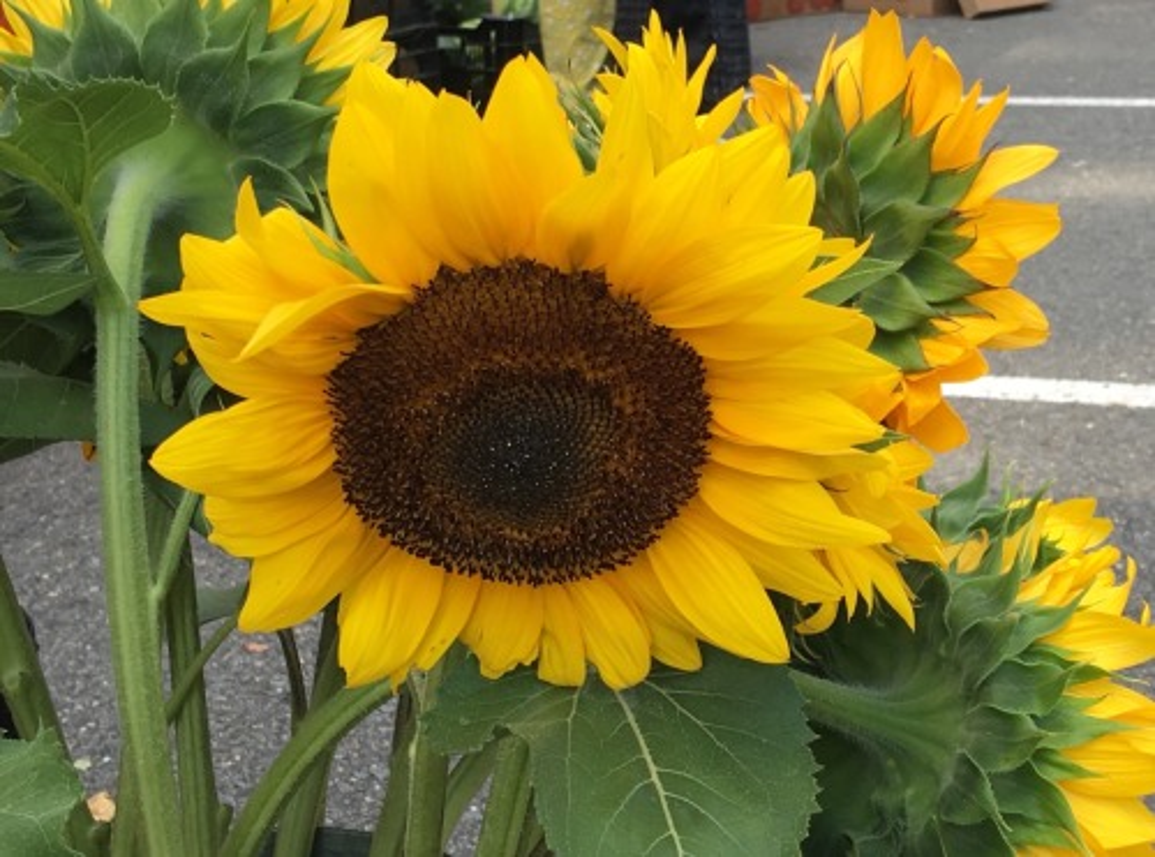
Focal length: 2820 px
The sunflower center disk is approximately 97 mm in width.
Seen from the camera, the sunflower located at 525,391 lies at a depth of 739 mm.
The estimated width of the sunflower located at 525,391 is 190 mm.
